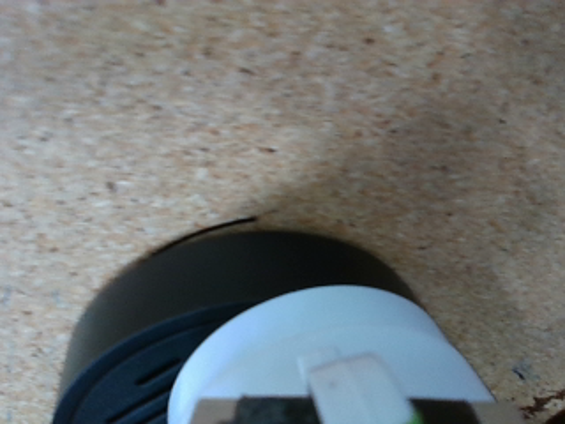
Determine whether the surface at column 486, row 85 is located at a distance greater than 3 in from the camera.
yes
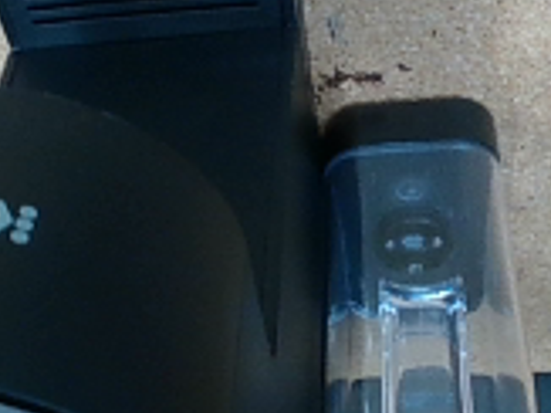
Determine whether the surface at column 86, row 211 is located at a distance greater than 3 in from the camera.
yes
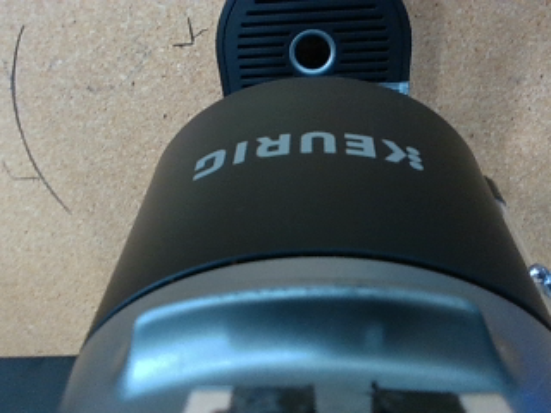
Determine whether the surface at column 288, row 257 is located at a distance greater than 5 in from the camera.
no
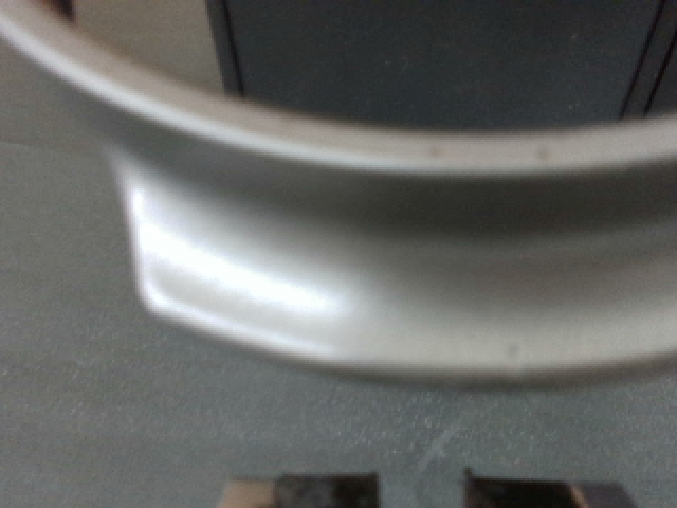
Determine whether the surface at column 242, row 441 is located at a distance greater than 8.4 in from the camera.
yes
